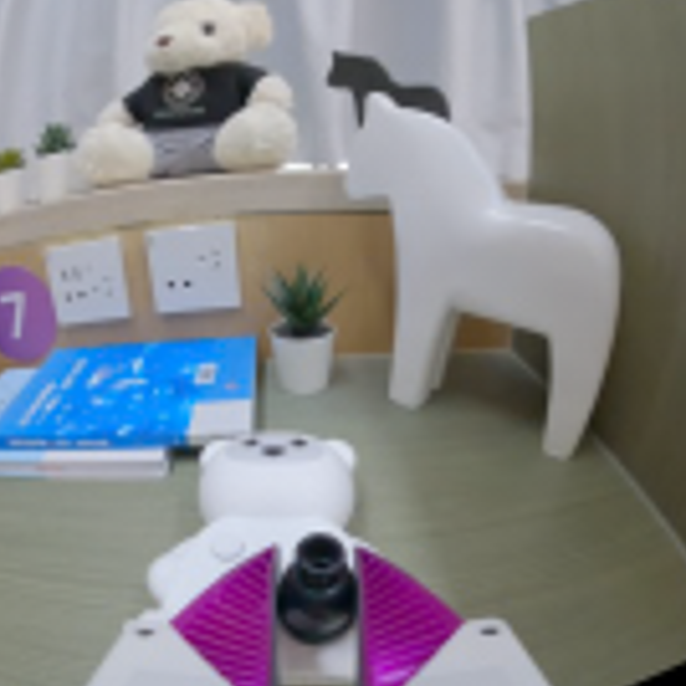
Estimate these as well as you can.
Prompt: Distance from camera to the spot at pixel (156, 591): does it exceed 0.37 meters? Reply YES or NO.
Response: NO

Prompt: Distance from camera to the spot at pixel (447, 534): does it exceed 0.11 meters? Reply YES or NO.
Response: YES

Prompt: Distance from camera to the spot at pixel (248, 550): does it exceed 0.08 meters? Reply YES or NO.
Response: YES

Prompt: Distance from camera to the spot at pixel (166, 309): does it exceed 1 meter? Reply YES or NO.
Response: NO

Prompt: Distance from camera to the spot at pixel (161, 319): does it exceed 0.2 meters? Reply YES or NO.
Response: YES

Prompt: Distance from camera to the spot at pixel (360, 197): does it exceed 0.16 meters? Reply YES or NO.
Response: YES

